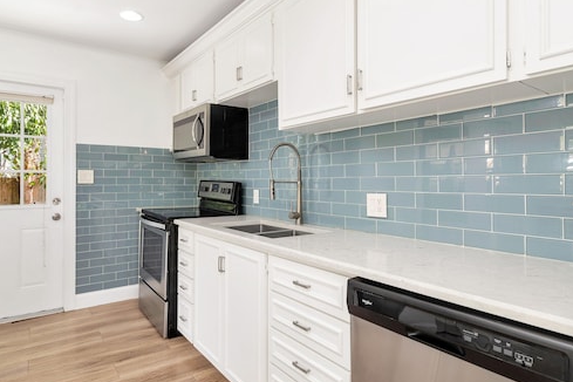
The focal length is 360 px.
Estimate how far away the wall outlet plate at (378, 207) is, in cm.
190.4
